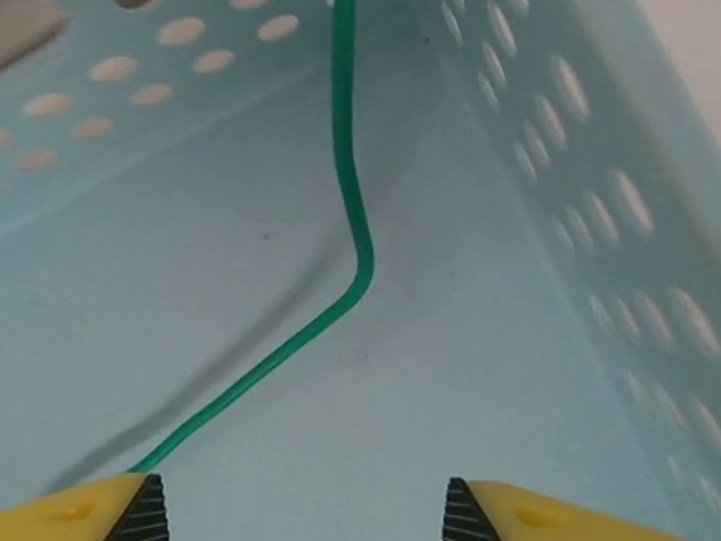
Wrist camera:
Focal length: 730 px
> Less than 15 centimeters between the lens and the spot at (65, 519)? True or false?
true
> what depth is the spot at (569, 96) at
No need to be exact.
9 centimeters
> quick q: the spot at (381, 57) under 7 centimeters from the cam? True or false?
false
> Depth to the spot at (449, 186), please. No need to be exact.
15 centimeters
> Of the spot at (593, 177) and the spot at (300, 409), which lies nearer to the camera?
the spot at (593, 177)
